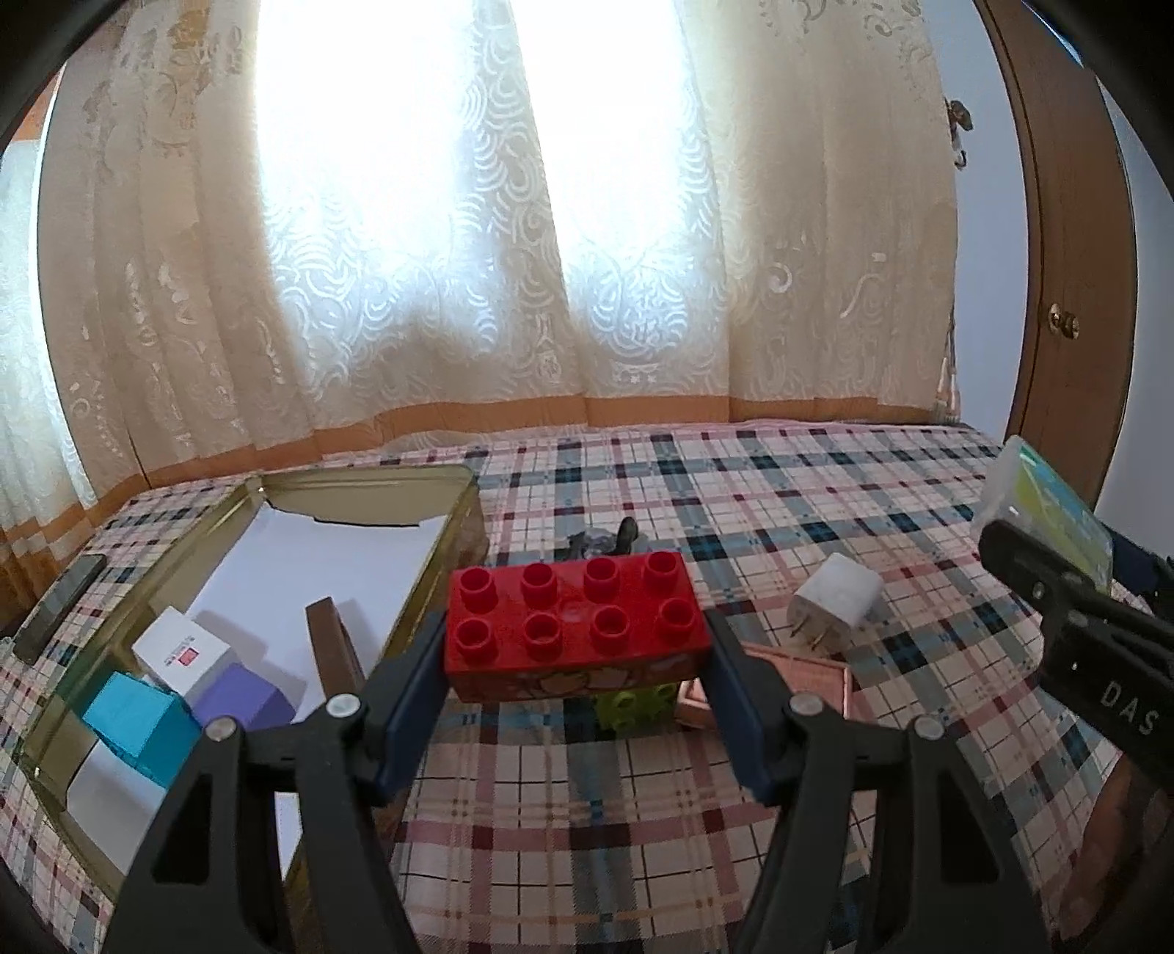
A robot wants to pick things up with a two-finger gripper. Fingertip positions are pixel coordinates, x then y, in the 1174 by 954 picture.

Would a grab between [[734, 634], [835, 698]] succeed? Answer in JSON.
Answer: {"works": false, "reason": "misses"}

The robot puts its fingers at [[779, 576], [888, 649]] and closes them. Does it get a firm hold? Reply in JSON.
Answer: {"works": true}

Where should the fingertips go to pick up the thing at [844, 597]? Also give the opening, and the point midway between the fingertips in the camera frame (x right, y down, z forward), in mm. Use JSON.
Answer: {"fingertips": [[787, 587], [875, 640]], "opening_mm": 59, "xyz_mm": [133, 58, 201]}

